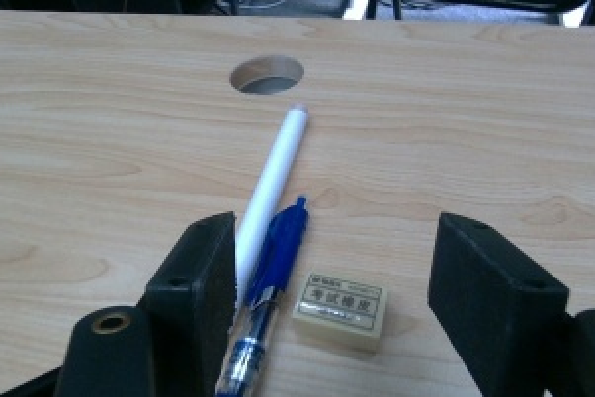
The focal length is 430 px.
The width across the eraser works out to 0.8 inches.
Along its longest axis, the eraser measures 1.2 inches.
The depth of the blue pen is 6.0 inches.
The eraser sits 6.1 inches from the camera.
